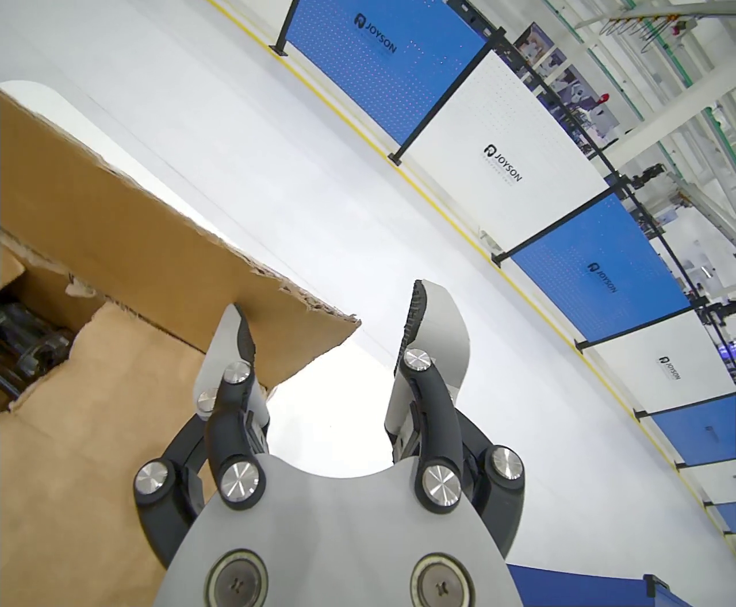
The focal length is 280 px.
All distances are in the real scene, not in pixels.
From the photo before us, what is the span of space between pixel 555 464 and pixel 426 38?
3157 millimetres

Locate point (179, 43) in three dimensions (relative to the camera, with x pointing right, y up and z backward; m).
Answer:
(-1.098, 1.697, -1.666)

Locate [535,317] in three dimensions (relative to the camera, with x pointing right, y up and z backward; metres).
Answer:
(1.803, -0.143, -2.628)

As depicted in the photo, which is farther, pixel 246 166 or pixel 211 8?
pixel 211 8

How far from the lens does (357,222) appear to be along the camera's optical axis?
1.761m

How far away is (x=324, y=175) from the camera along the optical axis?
5.924 ft

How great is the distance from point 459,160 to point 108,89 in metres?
2.419

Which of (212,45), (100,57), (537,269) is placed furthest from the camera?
(537,269)

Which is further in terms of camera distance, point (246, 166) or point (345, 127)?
point (345, 127)

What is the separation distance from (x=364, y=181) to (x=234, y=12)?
193.7 centimetres

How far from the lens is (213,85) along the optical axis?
164.5 centimetres

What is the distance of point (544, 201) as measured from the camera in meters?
2.326

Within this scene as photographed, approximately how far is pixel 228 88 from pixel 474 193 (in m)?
2.115

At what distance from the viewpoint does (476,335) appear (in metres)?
1.916

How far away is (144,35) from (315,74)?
4.284 ft

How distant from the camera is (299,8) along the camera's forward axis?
204.9 centimetres

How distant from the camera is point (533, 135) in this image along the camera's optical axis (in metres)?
2.059

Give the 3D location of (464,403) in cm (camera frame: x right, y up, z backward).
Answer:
(63.6, -56.5, -154.1)

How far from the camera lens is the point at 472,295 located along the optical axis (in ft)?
7.017

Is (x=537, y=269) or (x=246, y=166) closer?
(x=246, y=166)

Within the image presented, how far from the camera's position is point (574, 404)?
90.64 inches

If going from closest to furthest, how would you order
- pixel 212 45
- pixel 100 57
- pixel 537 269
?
1. pixel 100 57
2. pixel 212 45
3. pixel 537 269

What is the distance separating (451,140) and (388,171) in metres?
0.616
